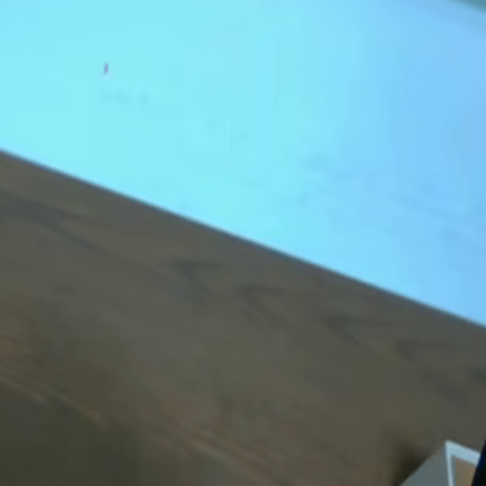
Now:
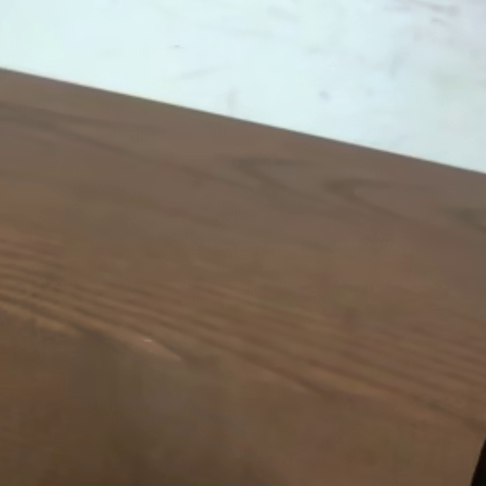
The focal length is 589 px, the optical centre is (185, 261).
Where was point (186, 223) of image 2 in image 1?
[134, 319]
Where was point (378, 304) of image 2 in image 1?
[249, 394]
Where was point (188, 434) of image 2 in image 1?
[113, 479]
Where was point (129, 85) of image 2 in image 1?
[108, 182]
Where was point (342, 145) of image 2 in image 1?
[260, 249]
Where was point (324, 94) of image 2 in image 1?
[251, 213]
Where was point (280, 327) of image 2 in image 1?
[181, 409]
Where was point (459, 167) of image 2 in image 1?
[343, 275]
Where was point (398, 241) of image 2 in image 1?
[277, 343]
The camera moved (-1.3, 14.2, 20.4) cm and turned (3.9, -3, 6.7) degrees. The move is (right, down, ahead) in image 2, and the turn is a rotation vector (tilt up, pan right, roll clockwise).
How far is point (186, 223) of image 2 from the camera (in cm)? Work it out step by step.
In image 1: (134, 319)
Lens distortion: small
Corrected for the turn = (134, 319) rotated by (-3.9, 3, -6.7) degrees = (174, 363)
Disparity in y = 363 - 223 = 140 px
Pixels from centre = 363 - 261 = 102 px
Depth = (focal length * move down - pixels from centre * move ahead) / disparity = (589 * 14.2 - 102 * 20.4) / 140 = (8363.8 - 2080.8) / 140 = 6283 / 140 = 44.9 cm
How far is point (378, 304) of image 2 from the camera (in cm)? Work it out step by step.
In image 1: (249, 394)
Lens distortion: small
Corrected for the turn = (249, 394) rotated by (-3.9, 3, -6.7) degrees = (300, 428)
Disparity in y = 428 - 304 = 124 px
Pixels from centre = 428 - 261 = 167 px
Depth = (focal length * move down - pixels from centre * move ahead) / disparity = (589 * 14.2 - 167 * 20.4) / 124 = (8363.8 - 3406.8) / 124 = 4957 / 124 = 40.0 cm
